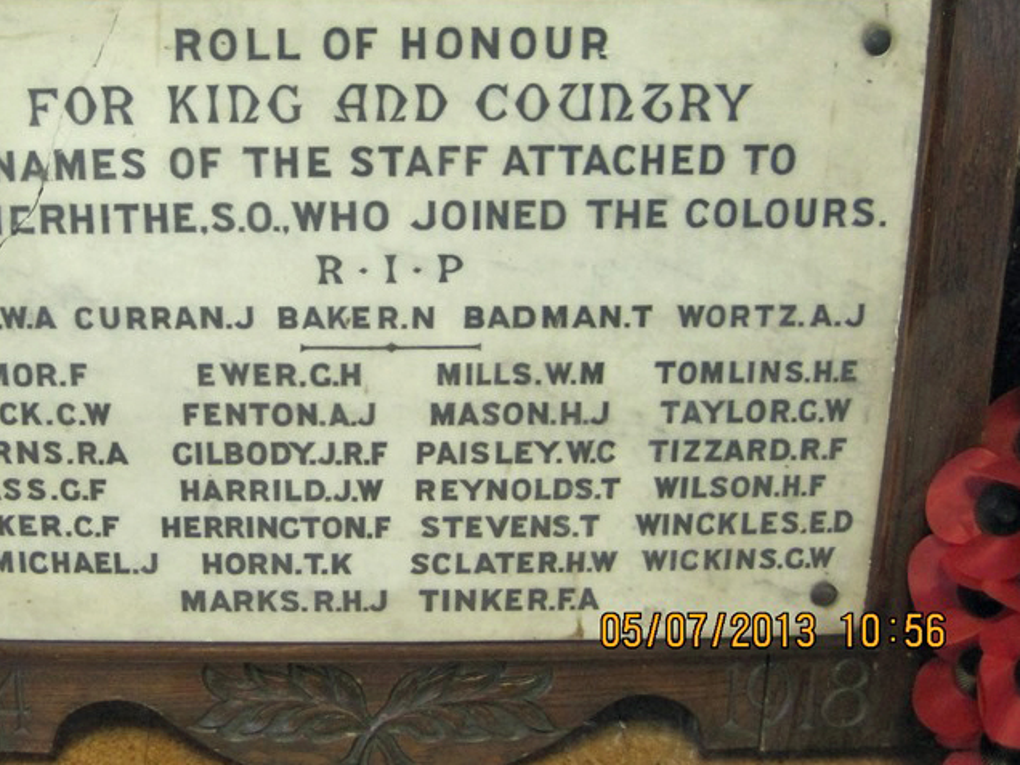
Question: Estimate how far from the lens the war memorial plaque seen at (x=387, y=307) is. Reply in plain English.
Answer: Maybe 921 mm.

Question: In this picture, how far from the camera is the red poppy flower seen at (x=950, y=597)? Reply in plain English.
Answer: It's roughly 940 mm from the lens.

Question: How far is the war memorial plaque seen at (x=387, y=307) away from the red poppy flower seen at (x=950, y=597)? Reply in plain English.
Answer: Estimated: 369 mm.

